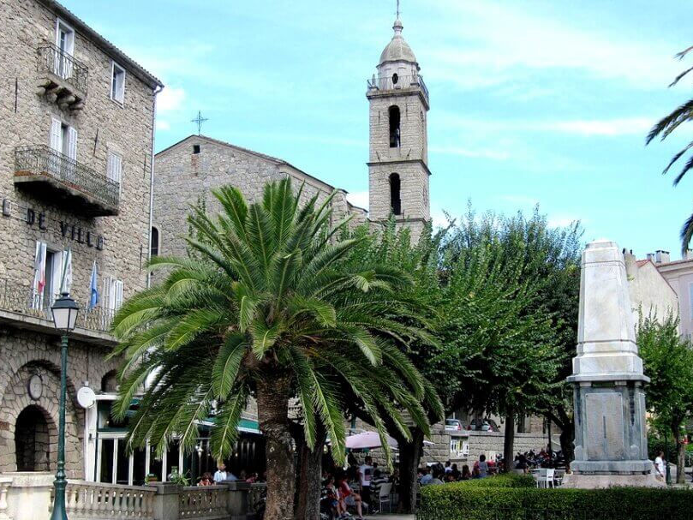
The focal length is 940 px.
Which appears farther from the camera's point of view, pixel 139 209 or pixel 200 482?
pixel 139 209

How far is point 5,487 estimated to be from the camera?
1675cm

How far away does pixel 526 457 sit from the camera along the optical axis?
42.7 m

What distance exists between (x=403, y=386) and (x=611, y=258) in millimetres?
5362

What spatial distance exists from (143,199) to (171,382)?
13373 mm

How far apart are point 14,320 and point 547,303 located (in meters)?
17.6

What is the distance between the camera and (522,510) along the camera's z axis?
16.0m

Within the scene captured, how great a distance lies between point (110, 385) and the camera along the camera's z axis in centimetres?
2936

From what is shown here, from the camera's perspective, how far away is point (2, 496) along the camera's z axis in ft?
54.5

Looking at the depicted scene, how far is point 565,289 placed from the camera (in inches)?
1305

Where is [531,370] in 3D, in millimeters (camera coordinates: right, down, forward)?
(5355, 3198, 27053)

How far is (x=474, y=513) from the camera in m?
16.7

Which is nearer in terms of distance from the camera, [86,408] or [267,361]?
[267,361]

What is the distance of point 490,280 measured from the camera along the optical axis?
92.3 feet

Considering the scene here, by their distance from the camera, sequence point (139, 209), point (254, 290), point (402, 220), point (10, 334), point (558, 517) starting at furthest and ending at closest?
point (402, 220) → point (139, 209) → point (10, 334) → point (254, 290) → point (558, 517)

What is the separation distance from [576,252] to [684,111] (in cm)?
1763

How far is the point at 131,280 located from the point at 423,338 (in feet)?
43.8

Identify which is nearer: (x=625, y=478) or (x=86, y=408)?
(x=625, y=478)

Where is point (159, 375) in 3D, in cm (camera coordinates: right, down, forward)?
(-415, 257, 2081)

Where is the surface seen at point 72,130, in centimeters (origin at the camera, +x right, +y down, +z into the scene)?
(-832, -393, 2849)

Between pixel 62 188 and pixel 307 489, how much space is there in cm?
1114

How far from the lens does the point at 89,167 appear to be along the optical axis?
29141mm

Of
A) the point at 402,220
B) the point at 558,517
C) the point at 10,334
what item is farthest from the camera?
the point at 402,220
